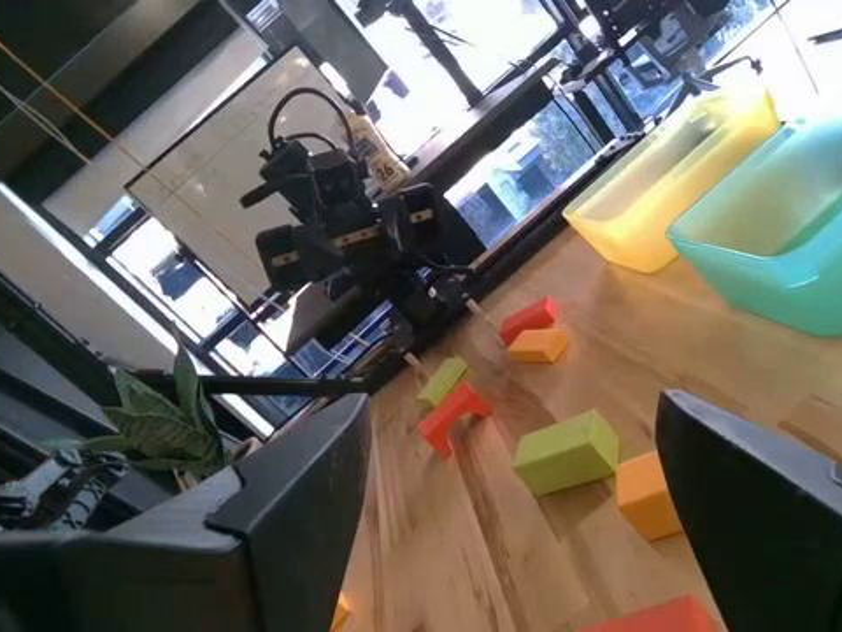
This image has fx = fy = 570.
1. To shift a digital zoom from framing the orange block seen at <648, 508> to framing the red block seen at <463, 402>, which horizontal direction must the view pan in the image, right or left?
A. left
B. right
A. left
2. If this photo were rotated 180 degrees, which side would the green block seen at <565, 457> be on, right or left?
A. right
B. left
B. left
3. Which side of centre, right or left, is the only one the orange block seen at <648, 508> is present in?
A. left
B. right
B. right
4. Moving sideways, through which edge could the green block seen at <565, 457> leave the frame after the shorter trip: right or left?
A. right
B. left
A. right
